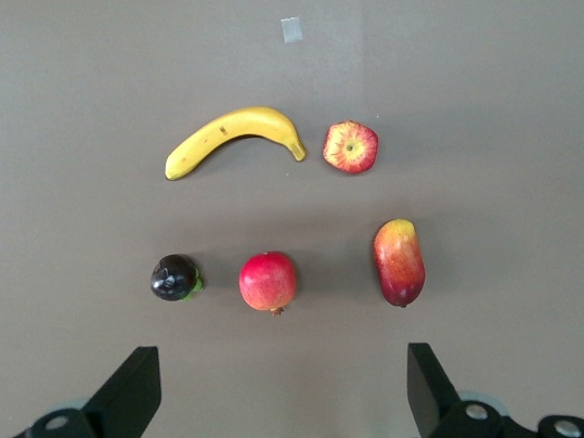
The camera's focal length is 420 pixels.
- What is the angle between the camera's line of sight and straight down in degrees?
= 15
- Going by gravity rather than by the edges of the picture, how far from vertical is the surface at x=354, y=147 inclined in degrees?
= 84
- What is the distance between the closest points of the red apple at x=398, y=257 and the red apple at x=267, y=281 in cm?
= 10.8
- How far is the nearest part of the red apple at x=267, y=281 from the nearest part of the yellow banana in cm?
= 12.1
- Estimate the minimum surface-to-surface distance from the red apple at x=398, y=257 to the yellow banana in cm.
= 14.1
